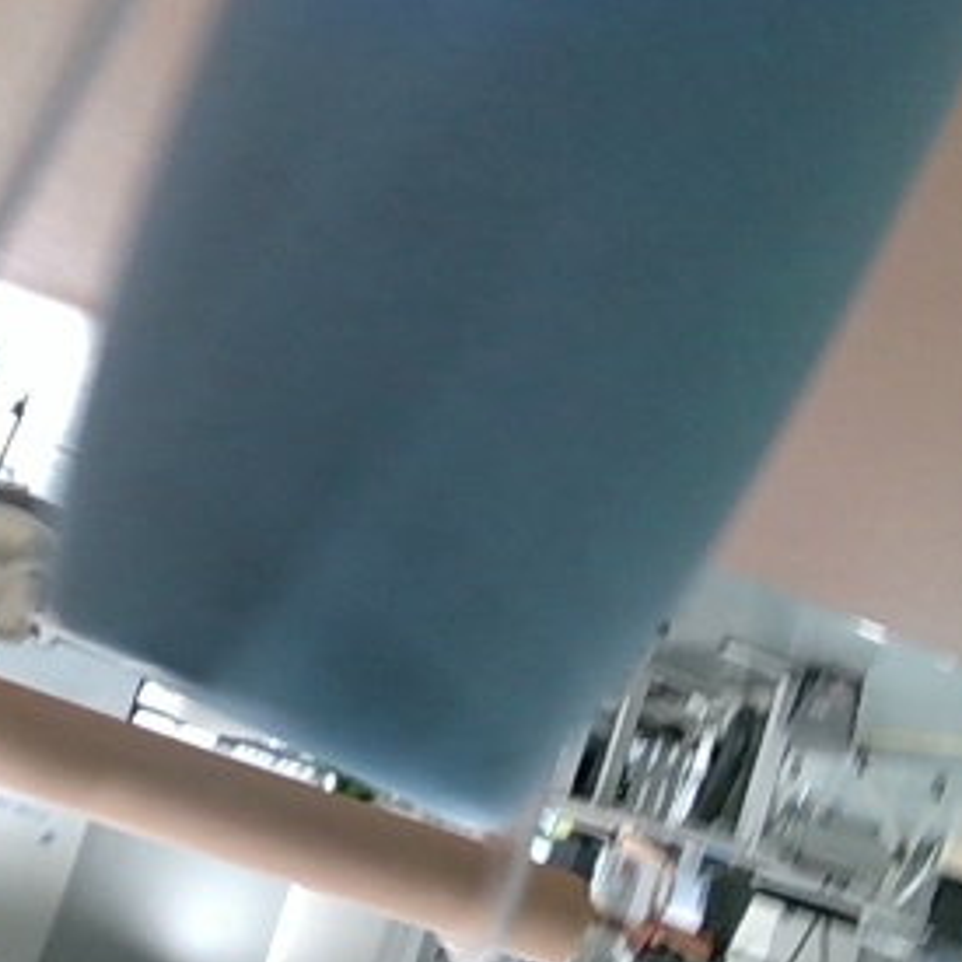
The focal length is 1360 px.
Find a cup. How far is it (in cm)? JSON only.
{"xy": [571, 208], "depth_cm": 11.6}
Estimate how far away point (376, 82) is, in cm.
11.7
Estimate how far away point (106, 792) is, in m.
0.170
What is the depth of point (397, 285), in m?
0.117
